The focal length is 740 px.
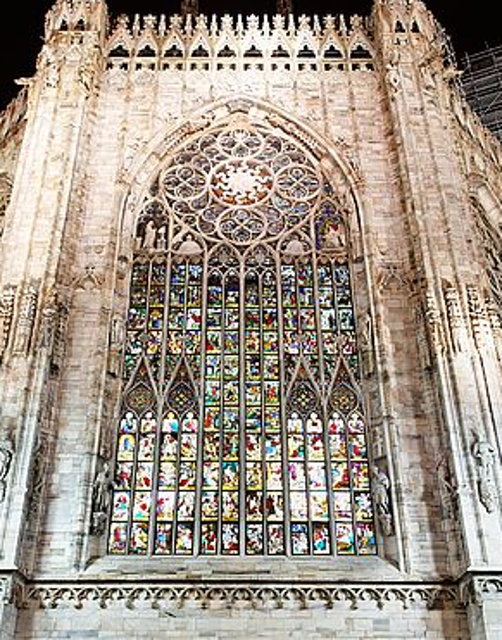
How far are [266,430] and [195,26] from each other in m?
15.3

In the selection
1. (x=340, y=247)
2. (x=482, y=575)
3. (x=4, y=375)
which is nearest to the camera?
(x=482, y=575)

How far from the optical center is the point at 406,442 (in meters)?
17.5

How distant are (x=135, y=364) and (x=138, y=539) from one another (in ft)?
15.6

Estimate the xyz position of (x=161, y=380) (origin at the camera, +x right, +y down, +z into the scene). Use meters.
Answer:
(-2.30, 1.57, 19.20)

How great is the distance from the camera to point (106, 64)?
82.2 feet

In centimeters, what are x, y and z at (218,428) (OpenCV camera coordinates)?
(-81, 272, 1843)

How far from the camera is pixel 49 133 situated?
21.7 metres

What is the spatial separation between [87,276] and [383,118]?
1054cm

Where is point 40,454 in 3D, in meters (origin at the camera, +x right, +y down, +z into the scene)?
(-4.70, 3.03, 16.74)

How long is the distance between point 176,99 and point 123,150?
9.26 ft

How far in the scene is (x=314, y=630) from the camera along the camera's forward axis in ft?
49.0

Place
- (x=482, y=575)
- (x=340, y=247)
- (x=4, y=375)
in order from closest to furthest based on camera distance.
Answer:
(x=482, y=575)
(x=4, y=375)
(x=340, y=247)

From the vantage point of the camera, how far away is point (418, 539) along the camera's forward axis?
631 inches

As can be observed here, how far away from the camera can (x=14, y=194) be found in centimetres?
2060

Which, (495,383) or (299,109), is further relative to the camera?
(299,109)

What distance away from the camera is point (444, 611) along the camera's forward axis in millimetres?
15027

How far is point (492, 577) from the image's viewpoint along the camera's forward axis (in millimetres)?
14366

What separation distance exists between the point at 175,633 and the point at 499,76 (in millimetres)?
30289

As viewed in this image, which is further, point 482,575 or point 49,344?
point 49,344

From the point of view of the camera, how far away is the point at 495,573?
14.4 metres

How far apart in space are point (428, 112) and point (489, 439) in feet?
35.6
